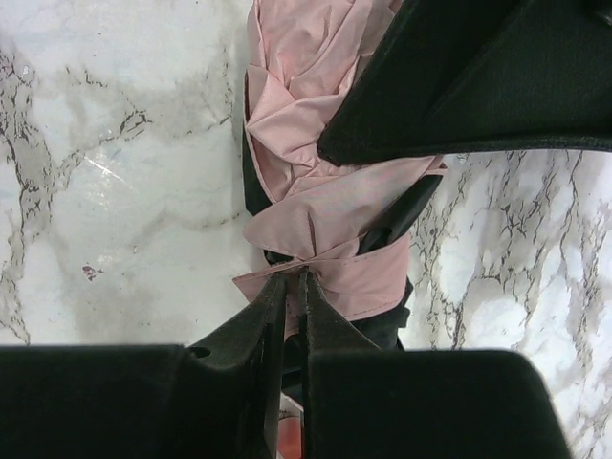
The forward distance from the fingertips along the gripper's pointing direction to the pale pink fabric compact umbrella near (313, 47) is 3.7 cm.
